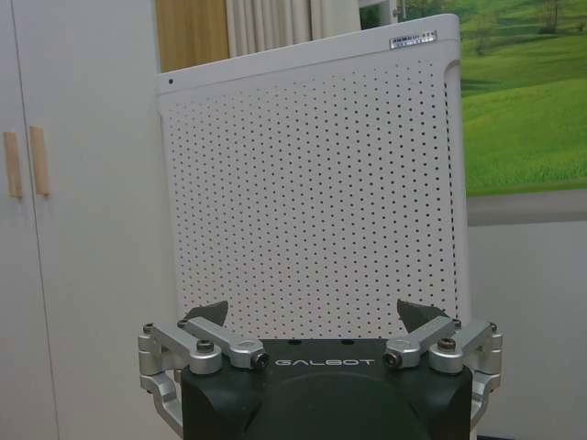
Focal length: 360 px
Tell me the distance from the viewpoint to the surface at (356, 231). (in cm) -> 59.9 centimeters
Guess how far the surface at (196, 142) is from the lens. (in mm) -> 675 millimeters
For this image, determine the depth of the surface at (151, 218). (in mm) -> 766 millimeters
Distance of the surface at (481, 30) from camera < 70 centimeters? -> no
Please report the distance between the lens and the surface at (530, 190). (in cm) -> 97.7 centimeters
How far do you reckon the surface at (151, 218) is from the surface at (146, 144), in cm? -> 15.7 centimeters
